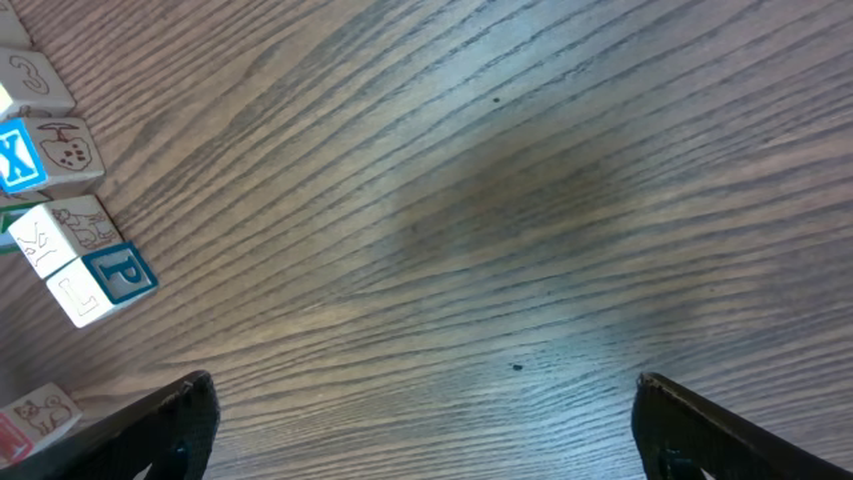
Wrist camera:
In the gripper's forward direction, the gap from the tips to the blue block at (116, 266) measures 4.9 in.
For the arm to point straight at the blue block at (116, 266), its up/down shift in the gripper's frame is 1.4 in down.
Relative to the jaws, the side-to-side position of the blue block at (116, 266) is 6.3 in to the left.
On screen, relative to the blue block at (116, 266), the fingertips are lower.
